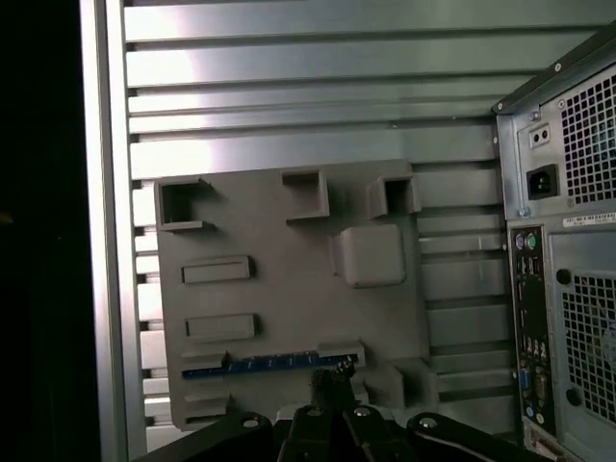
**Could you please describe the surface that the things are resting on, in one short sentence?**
They are resting on a shiny, silver metal surface with parallel grooves.

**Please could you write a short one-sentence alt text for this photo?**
A robot gripper hovers by a grey moulded board with a blue strip, next to a computer case on a grooved metal surface.

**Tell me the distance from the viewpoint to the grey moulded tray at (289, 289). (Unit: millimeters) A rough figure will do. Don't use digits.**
Three hundred fifteen millimetres

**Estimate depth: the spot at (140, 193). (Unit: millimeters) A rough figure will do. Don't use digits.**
Three hundred twenty millimetres

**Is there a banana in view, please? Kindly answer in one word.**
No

